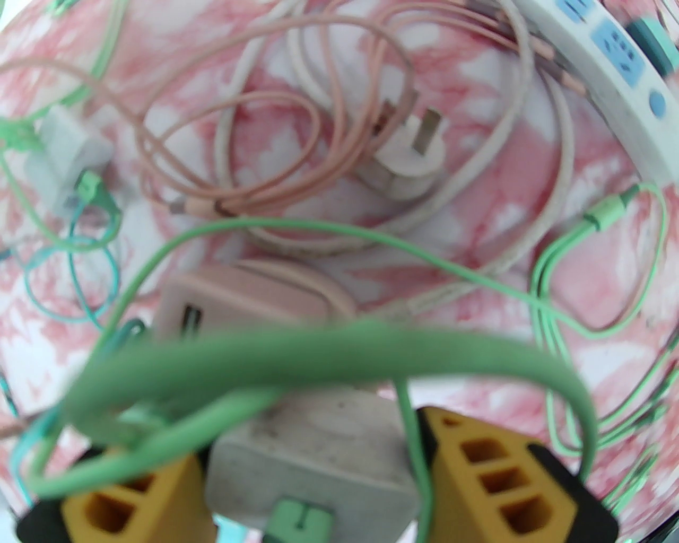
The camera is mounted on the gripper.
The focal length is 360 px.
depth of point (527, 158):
137 millimetres
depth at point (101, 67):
168 millimetres
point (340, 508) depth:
68 millimetres
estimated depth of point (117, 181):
168 millimetres
